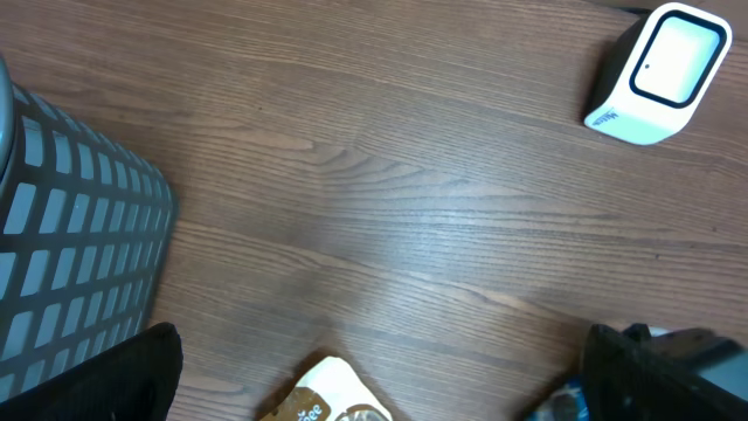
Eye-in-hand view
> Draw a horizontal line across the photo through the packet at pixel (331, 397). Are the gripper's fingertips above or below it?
In the photo, the gripper's fingertips are above the packet at pixel (331, 397).
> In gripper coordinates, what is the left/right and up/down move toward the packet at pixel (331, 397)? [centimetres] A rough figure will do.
Go 5 centimetres to the left and 28 centimetres down.
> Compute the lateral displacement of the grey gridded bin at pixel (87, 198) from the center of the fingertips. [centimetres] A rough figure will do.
From here, 18 centimetres to the left.
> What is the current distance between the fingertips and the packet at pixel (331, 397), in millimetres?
I'd put it at 345 millimetres.
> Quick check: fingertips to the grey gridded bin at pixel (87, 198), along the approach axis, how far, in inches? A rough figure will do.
6 inches more.
